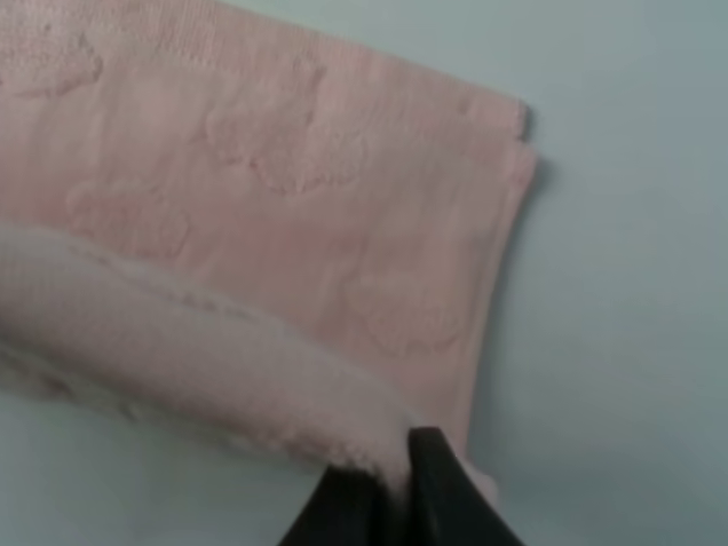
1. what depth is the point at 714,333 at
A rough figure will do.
0.26 m
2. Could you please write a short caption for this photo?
A dark gripper lifts the edge of a folded pink cloth on a pale, plain surface.
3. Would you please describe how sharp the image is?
The image is rather soft and blurry, with little fine detail visible.
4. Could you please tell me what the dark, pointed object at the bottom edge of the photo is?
It appears to be the robot's or hand-held device's gripper.
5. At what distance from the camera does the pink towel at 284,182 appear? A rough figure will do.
0.24 m
